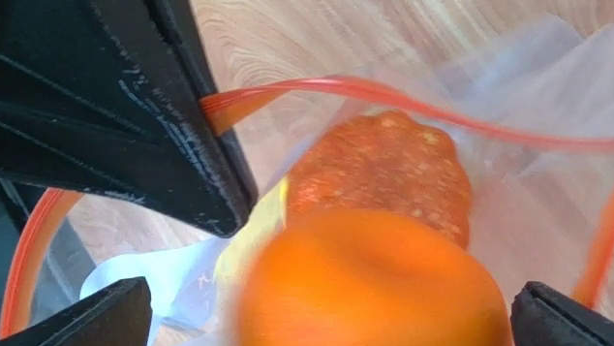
how far away is the spot at pixel (368, 246) from the camera in this shot
(Unit: mm) Answer: about 151 millimeters
how far away is the spot at pixel (379, 243) from the camera in this shot
(Unit: mm) Answer: about 152 millimeters
how far away is the spot at pixel (166, 158) from the camera in this shot
(Unit: mm) Answer: about 148 millimeters
